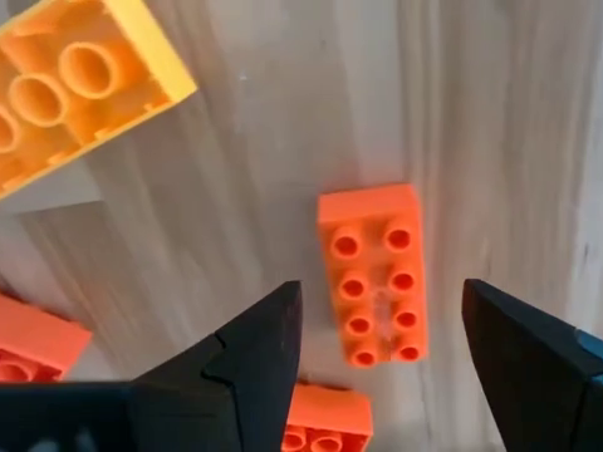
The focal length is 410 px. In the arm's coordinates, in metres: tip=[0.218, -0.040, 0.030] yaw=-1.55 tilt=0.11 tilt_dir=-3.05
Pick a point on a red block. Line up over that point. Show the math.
Red block: at (371, 256)
Going straight down, the gripper lands at: (378, 252)
Error right in the image ~ -0.003 m
Error up in the image ~ -0.001 m
Image right, in the arm's axes = (cos(yaw), sin(yaw)) = (cos(-1.55), sin(-1.55)) = (0.021, -1.000)
Image up, in the arm's axes = (-sin(yaw), cos(yaw)) = (1.000, 0.021)
Move = error right * image right + error up * image up = -0.003 * (0.021, -1.000) + (-0.001) * (1.000, 0.021) = (-0.001, 0.003) m
New position = tip + move = (0.218, -0.040) + (-0.001, 0.003) = (0.217, -0.037) m
Length of the move = sqrt((-0.001)**2 + 0.003**2) = 0.003 m
Already lined up (within 0.02 m)? 0.003 < 0.02, so yes
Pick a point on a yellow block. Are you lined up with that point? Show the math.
Yellow block: at (58, 93)
Going straight down, the gripper lands at: (378, 252)
Error right in the image ~ -0.083 m
Error up in the image ~ 0.051 m
Image right, in the arm's axes = (cos(yaw), sin(yaw)) = (cos(-1.55), sin(-1.55)) = (0.021, -1.000)
Image up, in the arm's axes = (-sin(yaw), cos(yaw)) = (1.000, 0.021)
Move = error right * image right + error up * image up = -0.083 * (0.021, -1.000) + 0.051 * (1.000, 0.021) = (0.049, 0.084) m
New position = tip + move = (0.218, -0.040) + (0.049, 0.084) = (0.267, 0.044) m
Length of the move = sqrt(0.049**2 + 0.084**2) = 0.097 m
Lined up (within 0.02 m)? 0.097 >= 0.02, so no
